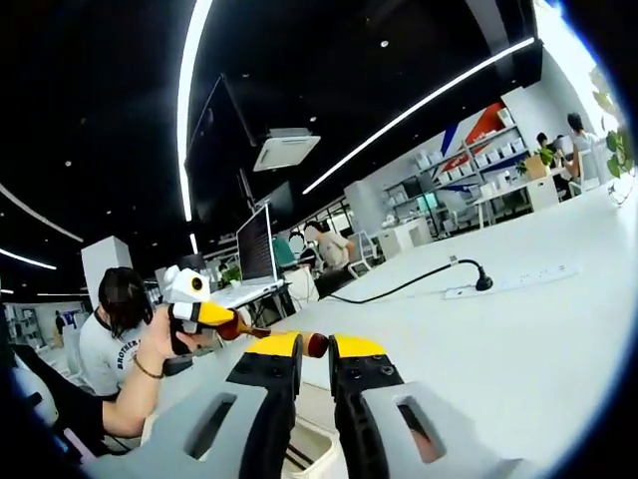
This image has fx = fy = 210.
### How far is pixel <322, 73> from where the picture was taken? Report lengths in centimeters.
211.7 centimeters, roughly.

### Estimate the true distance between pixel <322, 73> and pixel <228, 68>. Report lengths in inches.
approx 47.3 inches

